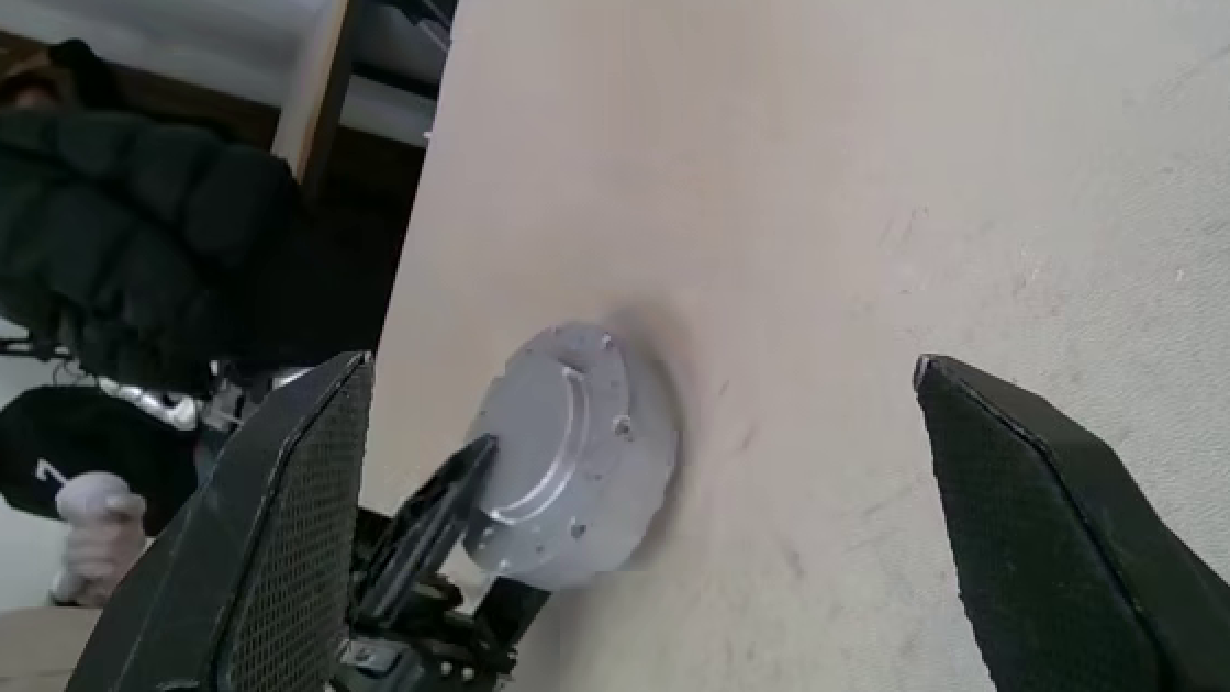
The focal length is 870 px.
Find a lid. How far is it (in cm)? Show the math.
Pixel: (565, 440)
Edge pixels: (523, 584), (616, 335)
Size in pixels = √((616 - 523)² + (584 - 335)²) = 266 px
Real size ≈ 8.5 cm
Distance from the camera = focal length · real size / size in pixels = 870 · 8.5 / 266 = 27.8 cm
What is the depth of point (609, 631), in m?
0.28
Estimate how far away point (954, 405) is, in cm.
9.6
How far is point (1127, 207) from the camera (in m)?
0.16
